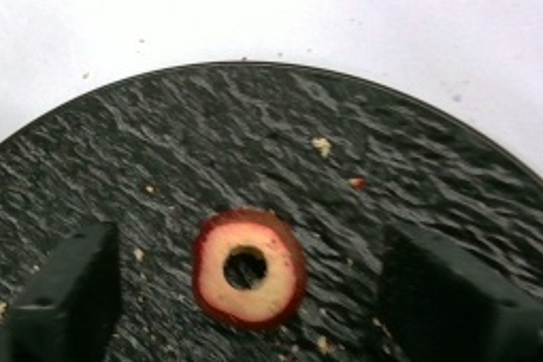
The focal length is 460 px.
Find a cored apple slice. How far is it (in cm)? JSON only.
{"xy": [250, 271], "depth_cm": 11.4}
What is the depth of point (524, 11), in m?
0.148
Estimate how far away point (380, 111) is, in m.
0.125
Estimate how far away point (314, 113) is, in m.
0.129
